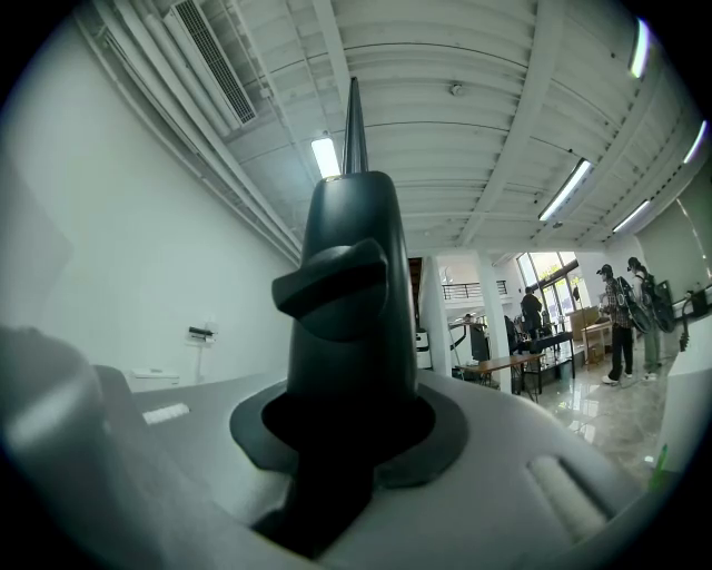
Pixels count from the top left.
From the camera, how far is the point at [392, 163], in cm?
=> 152.5cm
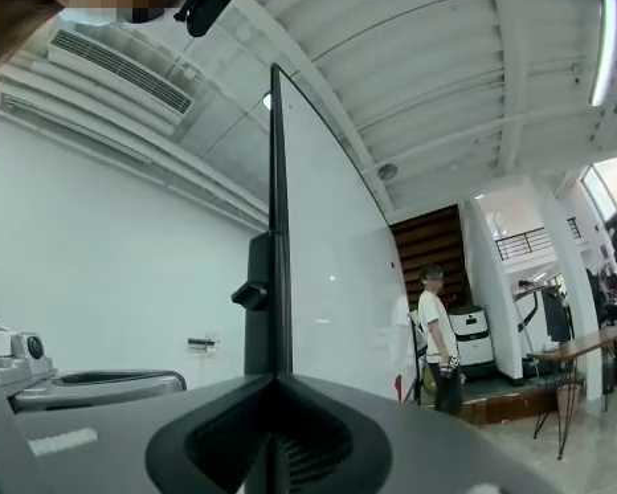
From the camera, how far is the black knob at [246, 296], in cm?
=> 13.9cm
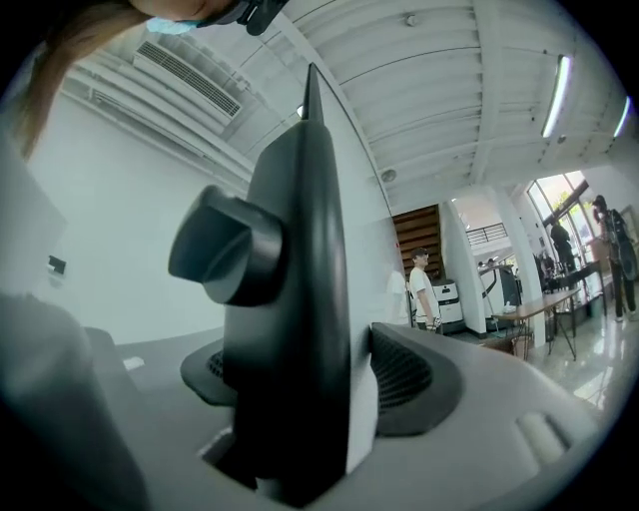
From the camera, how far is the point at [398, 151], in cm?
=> 154.8cm
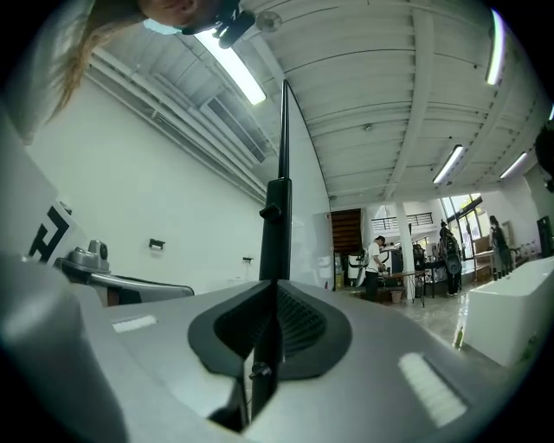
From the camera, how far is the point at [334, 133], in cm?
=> 160.8cm
